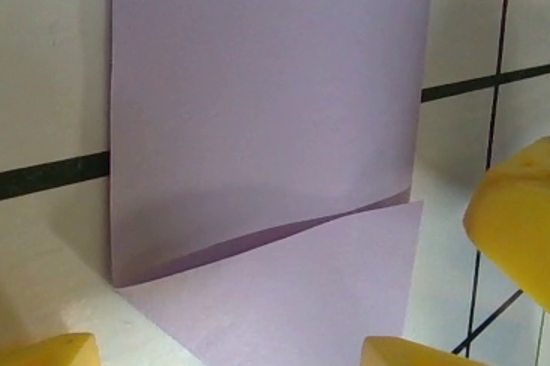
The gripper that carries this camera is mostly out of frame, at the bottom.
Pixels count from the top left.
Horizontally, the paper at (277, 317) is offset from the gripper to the right.
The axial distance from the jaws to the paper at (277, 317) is three centimetres.
